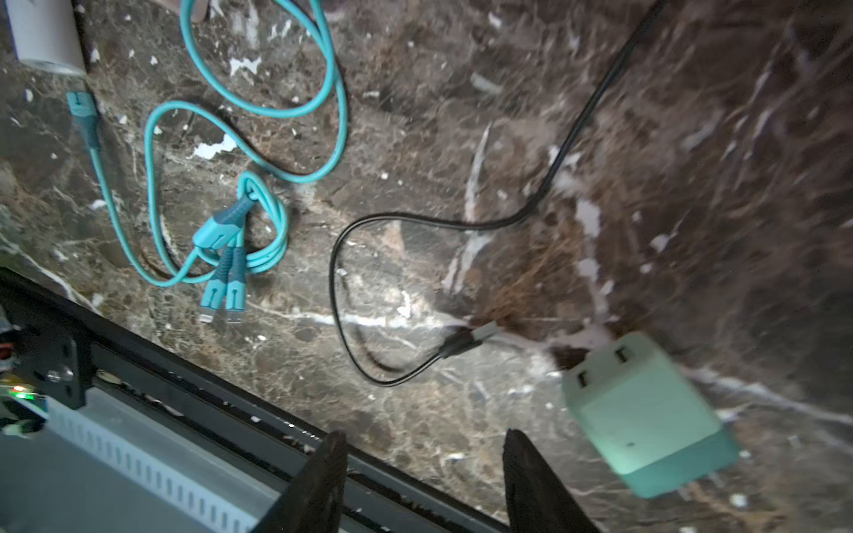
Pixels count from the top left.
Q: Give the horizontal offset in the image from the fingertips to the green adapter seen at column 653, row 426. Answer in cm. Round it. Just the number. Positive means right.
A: 8
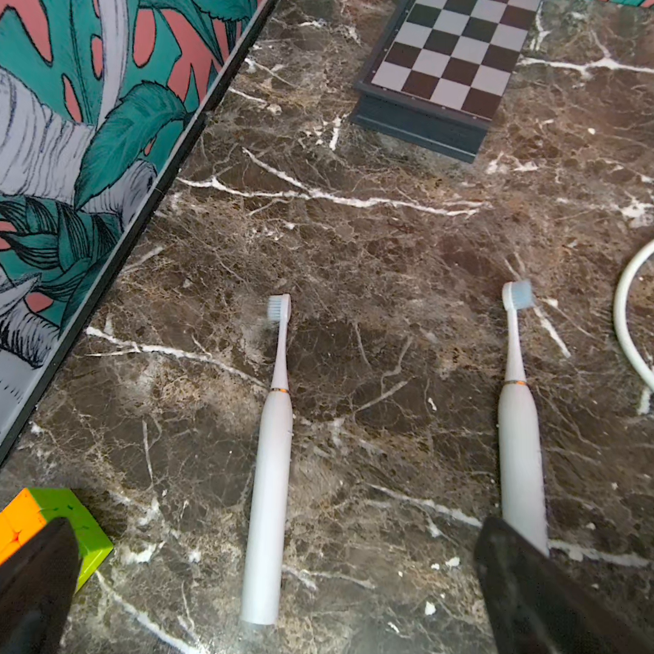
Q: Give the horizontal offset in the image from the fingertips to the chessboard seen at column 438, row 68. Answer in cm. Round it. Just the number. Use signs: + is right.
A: 15
